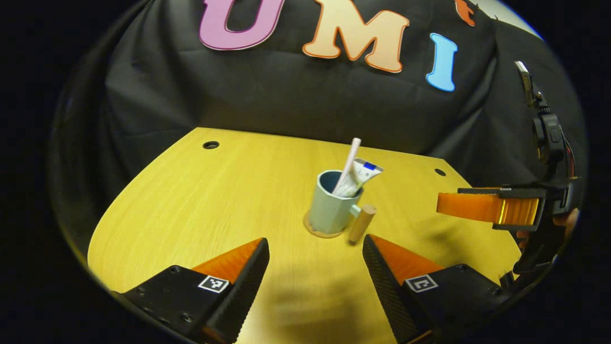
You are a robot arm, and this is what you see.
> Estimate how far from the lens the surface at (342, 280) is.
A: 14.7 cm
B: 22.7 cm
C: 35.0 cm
B: 22.7 cm
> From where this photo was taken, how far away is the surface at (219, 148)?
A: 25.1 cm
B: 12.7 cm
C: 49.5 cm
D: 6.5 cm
C: 49.5 cm
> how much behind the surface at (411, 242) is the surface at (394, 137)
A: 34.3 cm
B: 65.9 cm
A: 34.3 cm
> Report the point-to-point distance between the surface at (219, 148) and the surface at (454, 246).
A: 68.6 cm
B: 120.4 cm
A: 68.6 cm
